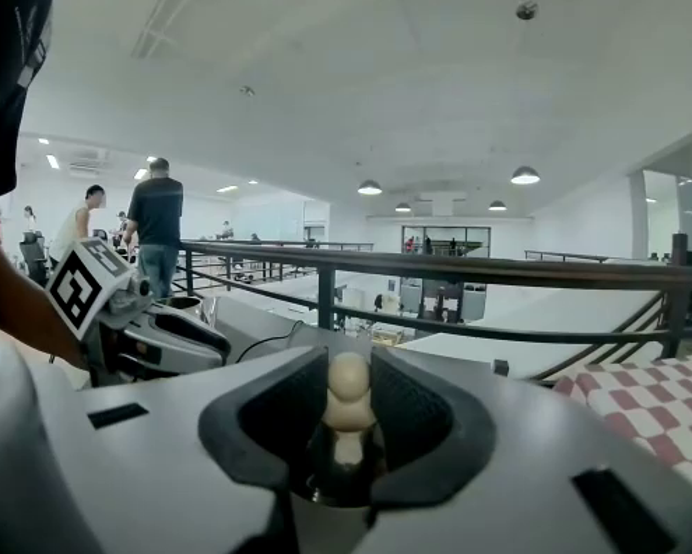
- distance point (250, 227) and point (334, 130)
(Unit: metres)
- ~3.72m
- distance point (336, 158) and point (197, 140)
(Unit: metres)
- ~3.02m
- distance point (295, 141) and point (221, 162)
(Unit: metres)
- ~1.55m
